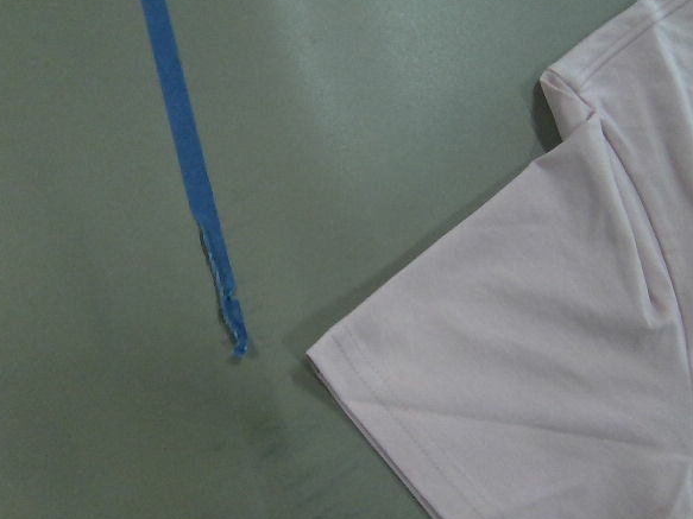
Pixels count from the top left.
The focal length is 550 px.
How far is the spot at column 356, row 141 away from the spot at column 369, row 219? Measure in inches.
1.4 inches

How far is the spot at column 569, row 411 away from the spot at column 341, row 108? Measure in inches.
6.5 inches

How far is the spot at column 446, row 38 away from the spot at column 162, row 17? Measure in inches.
5.0 inches

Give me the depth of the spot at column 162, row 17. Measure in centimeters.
23.0 centimeters

